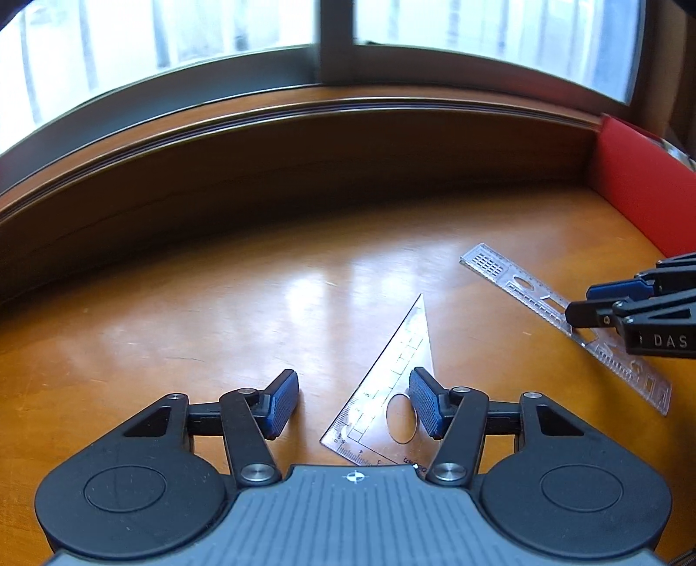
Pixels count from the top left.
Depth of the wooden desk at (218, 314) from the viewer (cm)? Around 20.3 centimeters
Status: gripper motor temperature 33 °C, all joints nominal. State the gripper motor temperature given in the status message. The gripper motor temperature is 33 °C.
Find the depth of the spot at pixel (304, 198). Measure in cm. Around 27.9 centimeters
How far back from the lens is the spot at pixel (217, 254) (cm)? Around 24.4 centimeters
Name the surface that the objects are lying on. a glossy brown wooden surface
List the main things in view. clear set square, clear ruler, robot grippers, red object, windows, wooden table
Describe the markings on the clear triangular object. It has dark ruler-style lines and small figures printed along its edges.
